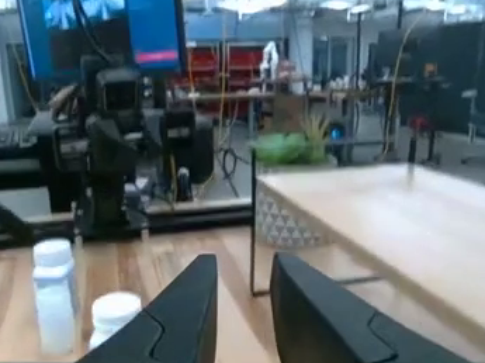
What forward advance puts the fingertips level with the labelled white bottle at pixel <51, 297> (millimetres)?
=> 293 mm
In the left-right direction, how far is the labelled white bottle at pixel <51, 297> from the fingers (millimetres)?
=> left 160 mm
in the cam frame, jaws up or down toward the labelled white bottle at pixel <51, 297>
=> down
